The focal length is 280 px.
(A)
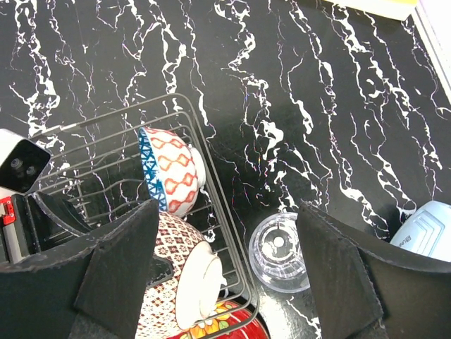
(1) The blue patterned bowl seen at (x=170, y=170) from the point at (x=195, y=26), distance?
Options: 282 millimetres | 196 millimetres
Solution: 282 millimetres
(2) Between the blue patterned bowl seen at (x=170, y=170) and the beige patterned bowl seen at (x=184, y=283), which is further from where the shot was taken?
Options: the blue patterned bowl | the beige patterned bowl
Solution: the blue patterned bowl
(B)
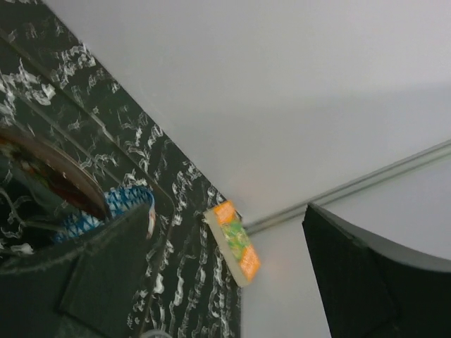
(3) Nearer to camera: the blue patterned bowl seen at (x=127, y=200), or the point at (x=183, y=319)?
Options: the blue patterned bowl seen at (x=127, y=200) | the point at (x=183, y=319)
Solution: the blue patterned bowl seen at (x=127, y=200)
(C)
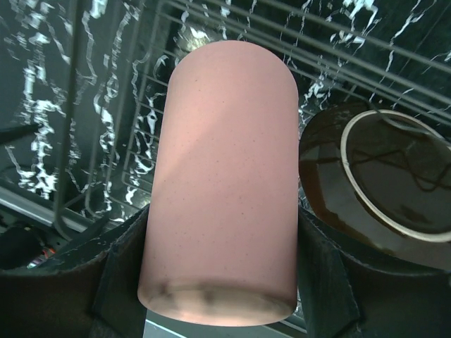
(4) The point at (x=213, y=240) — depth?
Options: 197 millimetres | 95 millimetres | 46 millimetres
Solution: 95 millimetres
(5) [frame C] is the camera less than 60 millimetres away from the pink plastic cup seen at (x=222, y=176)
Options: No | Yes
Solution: No
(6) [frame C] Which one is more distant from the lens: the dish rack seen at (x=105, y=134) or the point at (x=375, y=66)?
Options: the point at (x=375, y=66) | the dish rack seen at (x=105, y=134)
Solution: the dish rack seen at (x=105, y=134)
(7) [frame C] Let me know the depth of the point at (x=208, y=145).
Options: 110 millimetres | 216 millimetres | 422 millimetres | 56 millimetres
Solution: 110 millimetres
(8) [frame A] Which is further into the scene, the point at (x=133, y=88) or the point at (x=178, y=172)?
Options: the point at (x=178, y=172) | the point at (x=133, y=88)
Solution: the point at (x=133, y=88)
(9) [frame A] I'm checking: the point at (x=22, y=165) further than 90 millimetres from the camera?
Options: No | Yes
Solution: Yes
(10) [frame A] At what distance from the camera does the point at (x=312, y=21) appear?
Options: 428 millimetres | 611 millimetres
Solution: 428 millimetres
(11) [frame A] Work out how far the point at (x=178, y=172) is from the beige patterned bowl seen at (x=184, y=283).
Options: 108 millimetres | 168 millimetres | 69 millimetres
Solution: 108 millimetres
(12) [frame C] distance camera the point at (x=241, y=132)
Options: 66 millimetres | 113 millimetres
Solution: 113 millimetres
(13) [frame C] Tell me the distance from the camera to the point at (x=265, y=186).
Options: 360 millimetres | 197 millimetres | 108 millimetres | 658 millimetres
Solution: 108 millimetres
